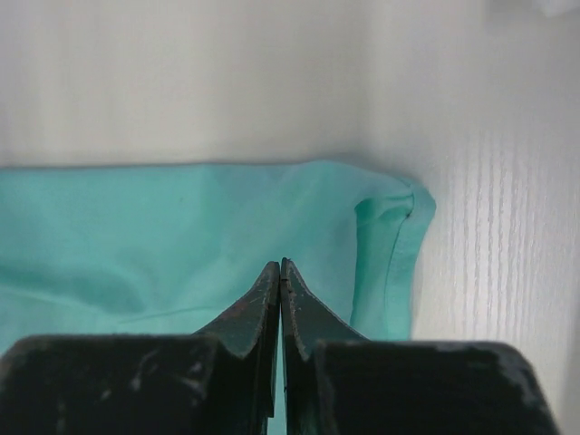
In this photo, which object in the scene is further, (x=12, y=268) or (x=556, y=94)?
(x=12, y=268)

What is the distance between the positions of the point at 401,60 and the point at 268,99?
0.077 m

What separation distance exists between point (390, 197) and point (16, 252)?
0.320 metres

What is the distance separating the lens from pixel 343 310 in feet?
0.728

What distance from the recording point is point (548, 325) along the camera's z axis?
194 mm

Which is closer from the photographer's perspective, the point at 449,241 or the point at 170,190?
the point at 449,241

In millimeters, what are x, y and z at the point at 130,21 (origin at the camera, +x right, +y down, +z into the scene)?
(-104, -130, 230)

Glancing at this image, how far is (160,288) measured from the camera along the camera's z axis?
0.269 m

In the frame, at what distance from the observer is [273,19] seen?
203 millimetres

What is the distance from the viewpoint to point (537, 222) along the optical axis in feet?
0.605

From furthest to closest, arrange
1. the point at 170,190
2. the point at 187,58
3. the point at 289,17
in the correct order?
the point at 170,190 > the point at 187,58 > the point at 289,17

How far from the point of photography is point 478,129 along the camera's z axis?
0.183 metres

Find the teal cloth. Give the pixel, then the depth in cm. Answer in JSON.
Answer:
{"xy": [181, 227], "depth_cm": 25.3}

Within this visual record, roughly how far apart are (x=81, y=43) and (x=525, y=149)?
0.943 feet

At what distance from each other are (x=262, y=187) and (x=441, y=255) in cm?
11.5

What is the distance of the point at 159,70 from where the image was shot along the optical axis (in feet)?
0.759

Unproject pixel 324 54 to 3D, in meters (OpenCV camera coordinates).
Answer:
(0.020, -0.093, 0.198)

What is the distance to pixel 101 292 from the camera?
0.289 metres
